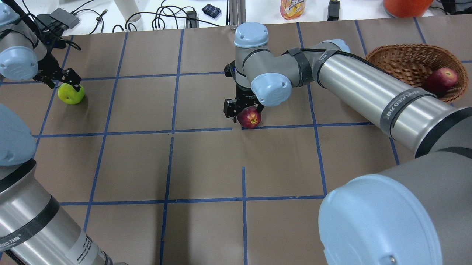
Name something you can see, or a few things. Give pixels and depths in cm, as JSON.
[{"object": "orange drink bottle", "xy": [289, 10], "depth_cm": 114.8}]
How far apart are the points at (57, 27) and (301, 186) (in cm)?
131.7
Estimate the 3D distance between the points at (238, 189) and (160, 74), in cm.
53.8
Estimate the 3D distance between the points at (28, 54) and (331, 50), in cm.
69.6
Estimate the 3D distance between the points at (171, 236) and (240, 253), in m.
0.20
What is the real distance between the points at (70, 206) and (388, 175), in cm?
88.9
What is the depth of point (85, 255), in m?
0.44
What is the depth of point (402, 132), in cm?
34.7
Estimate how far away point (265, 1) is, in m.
1.24
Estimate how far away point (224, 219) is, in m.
0.77
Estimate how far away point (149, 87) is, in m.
0.98
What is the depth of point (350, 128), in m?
0.86
